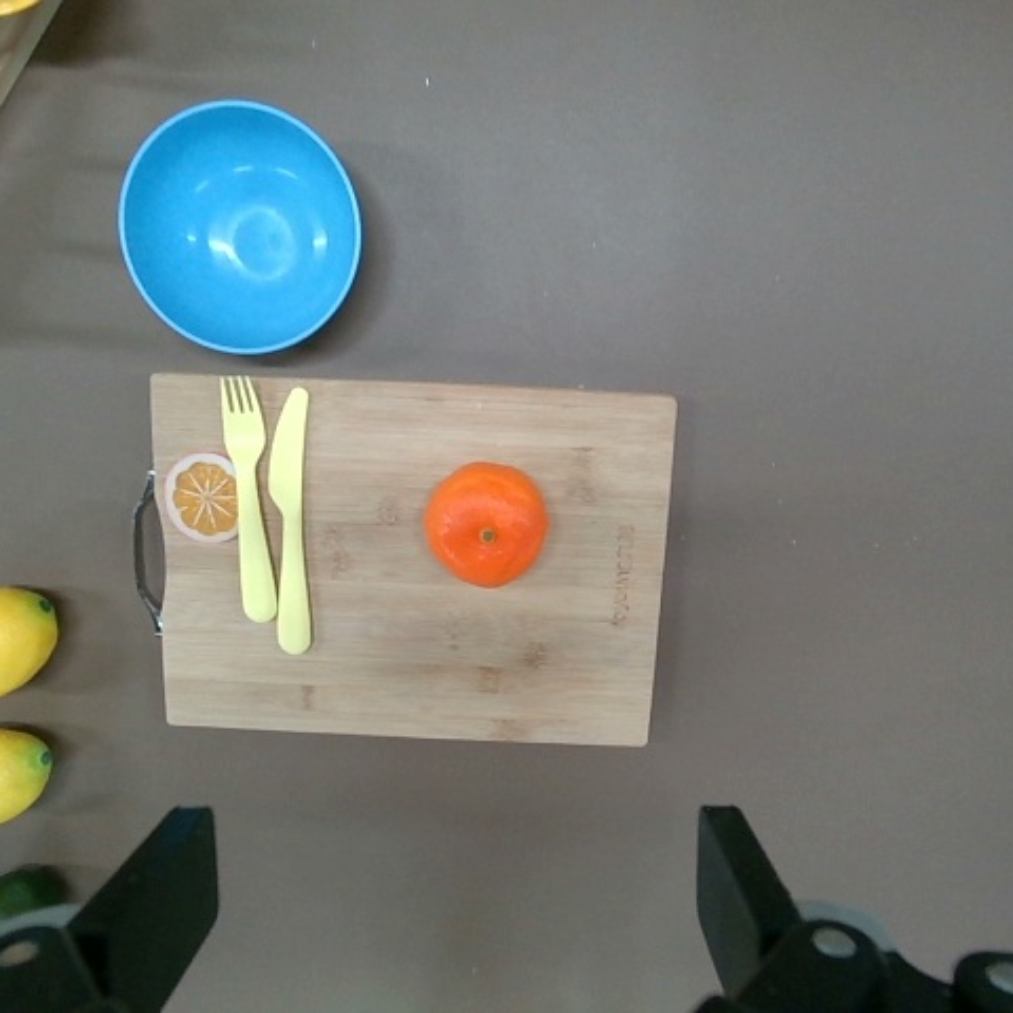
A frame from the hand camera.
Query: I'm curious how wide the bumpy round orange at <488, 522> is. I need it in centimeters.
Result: roughly 7 centimeters
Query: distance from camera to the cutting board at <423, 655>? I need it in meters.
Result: roughly 0.55 meters
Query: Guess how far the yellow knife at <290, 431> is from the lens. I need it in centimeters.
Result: roughly 52 centimeters
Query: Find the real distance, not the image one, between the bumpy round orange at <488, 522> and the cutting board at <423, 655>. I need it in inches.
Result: roughly 5 inches
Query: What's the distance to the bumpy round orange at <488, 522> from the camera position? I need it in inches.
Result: roughly 19 inches
